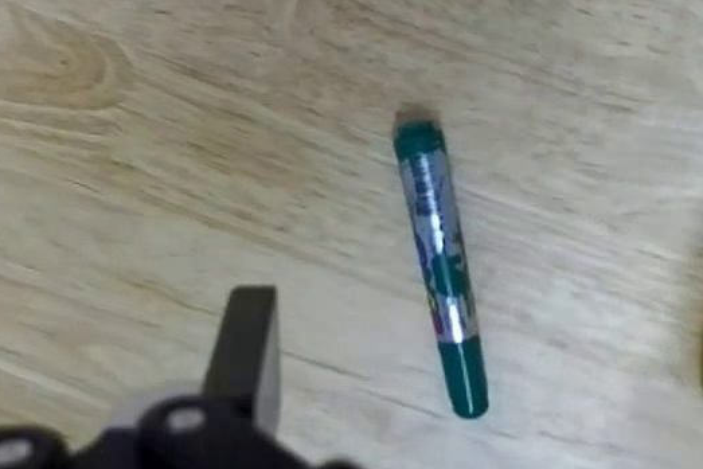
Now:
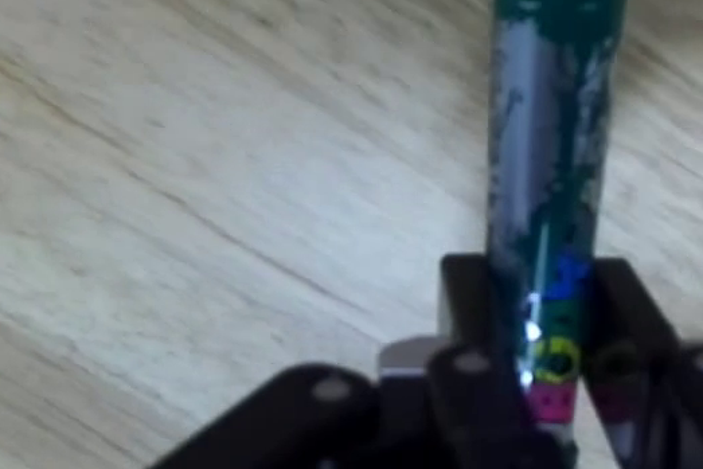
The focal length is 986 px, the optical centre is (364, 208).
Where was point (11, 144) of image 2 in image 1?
[158, 329]
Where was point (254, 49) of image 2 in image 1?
[278, 243]
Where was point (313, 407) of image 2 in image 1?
on the gripper
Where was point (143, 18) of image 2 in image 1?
[218, 242]
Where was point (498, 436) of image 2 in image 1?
on the gripper
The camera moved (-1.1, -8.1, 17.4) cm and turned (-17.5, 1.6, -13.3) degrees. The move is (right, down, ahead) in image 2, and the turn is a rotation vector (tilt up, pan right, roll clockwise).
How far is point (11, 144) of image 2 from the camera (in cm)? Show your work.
Same point in image 1: (158, 329)
Lens distortion: small
With the camera's turn undone = (158, 329) rotated by (17.5, -1.6, 13.3) degrees = (138, -28)
Parallax in y = -28 - 144 = -172 px
Pixels from centre = -28 - 208 = -236 px
Depth = (focal length * move down - pixels from centre * move ahead) / parallax = (986 * (-8.1) - (-236) * 17.4) / (-172) = (-7986.6 - (-4106.4)) / (-172) = -3880.2 / (-172) = 22.6 cm
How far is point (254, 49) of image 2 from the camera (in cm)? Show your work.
Same point in image 1: (278, 243)
Lens distortion: small
With the camera's turn undone = (278, 243) rotated by (17.5, -1.6, 13.3) degrees = (276, -88)
Parallax in y = -88 - 49 = -137 px
Pixels from centre = -88 - 208 = -296 px
Depth = (focal length * move down - pixels from centre * move ahead) / parallax = (986 * (-8.1) - (-296) * 17.4) / (-137) = (-7986.6 - (-5150.4)) / (-137) = -2836.2 / (-137) = 20.7 cm
